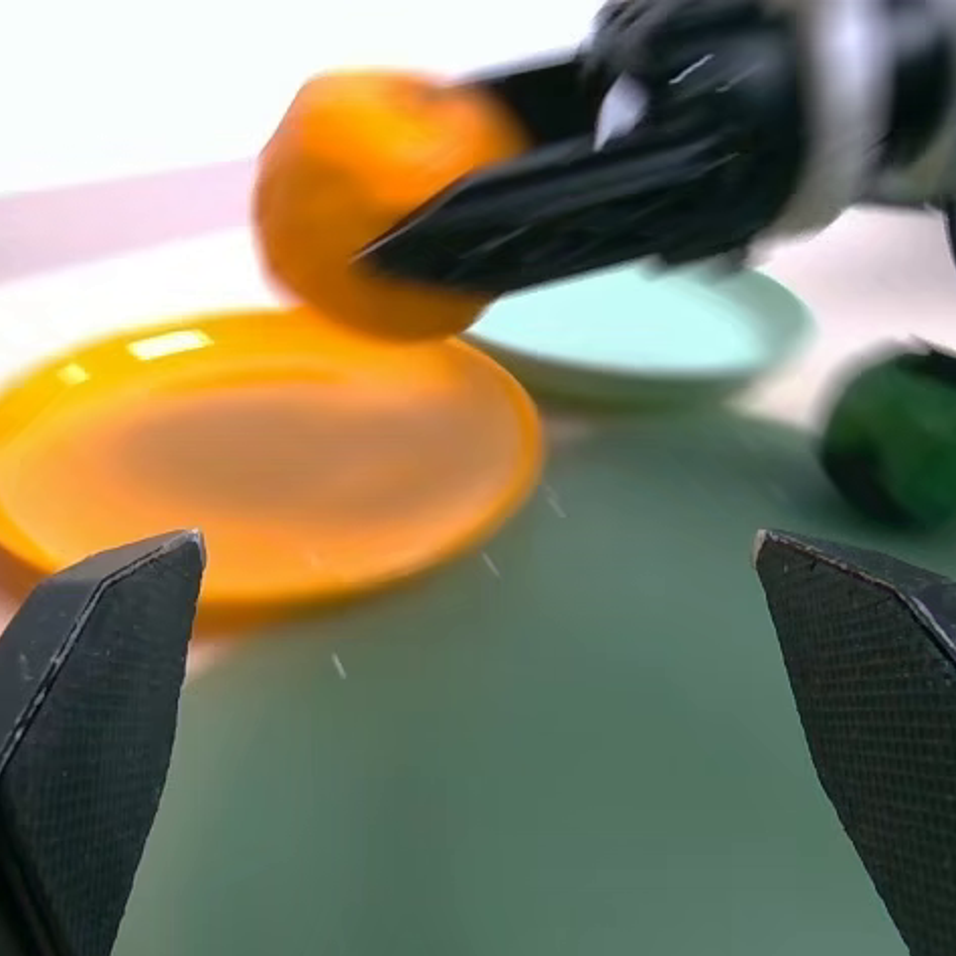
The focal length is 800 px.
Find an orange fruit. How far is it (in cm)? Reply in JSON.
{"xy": [364, 142], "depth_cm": 17.0}
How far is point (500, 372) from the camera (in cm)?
31.1
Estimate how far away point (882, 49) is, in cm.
16.7
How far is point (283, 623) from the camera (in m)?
0.215
